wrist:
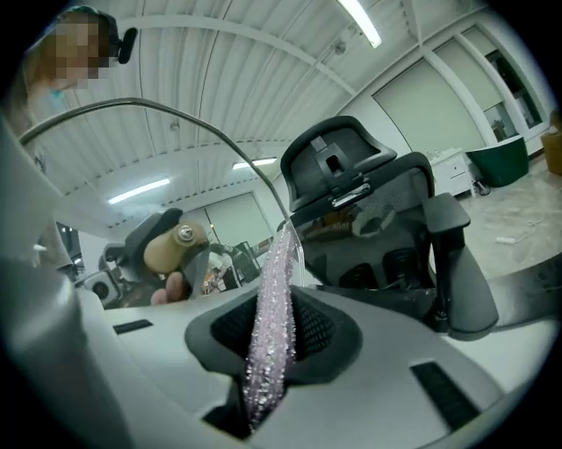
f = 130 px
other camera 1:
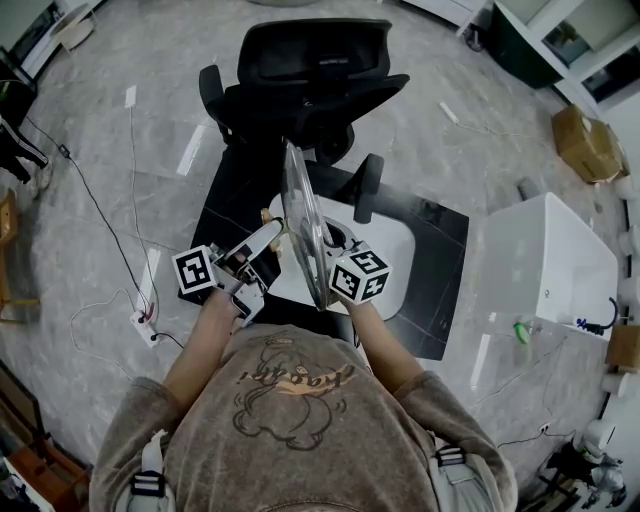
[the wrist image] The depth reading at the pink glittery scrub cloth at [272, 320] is 7 centimeters.
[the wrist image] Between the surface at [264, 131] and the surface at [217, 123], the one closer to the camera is the surface at [217, 123].
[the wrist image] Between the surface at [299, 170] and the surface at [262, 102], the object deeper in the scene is the surface at [262, 102].
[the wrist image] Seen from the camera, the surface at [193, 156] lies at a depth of 196 centimeters.
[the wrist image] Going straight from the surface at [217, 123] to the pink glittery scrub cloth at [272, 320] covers 253 centimeters.
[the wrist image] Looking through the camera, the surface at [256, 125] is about 220 centimeters away.
